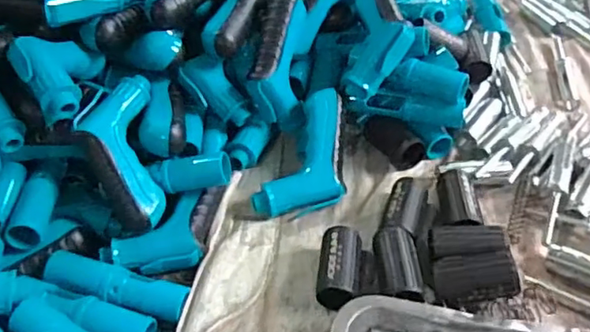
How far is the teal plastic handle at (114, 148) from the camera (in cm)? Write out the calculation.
Edges: (123, 78), (145, 231)
Physical span ≈ 13.7 cm
Span in the image = √((145 - 123)² + (231 - 78)²) = 155 px
Focal length ≈ 590 px
Distance from the camera = focal length × physical span / span in the image = 590 × 13.7 / 155 = 52.1 cm
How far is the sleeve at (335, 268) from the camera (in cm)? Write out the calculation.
Edges: (344, 225), (335, 311)
Physical span ≈ 7.1 cm
Span in the image = √((344 - 335)² + (311 - 225)²) = 86 px
Distance from the camera = focal length × physical span / span in the image = 590 × 7.1 / 86 = 48.7 cm
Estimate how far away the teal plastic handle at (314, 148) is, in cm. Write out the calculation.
Edges: (335, 90), (265, 218)
Physical span ≈ 14.0 cm
Span in the image = √((335 - 265)² + (218 - 90)²) = 146 px
Distance from the camera = focal length × physical span / span in the image = 590 × 14.0 / 146 = 56.6 cm
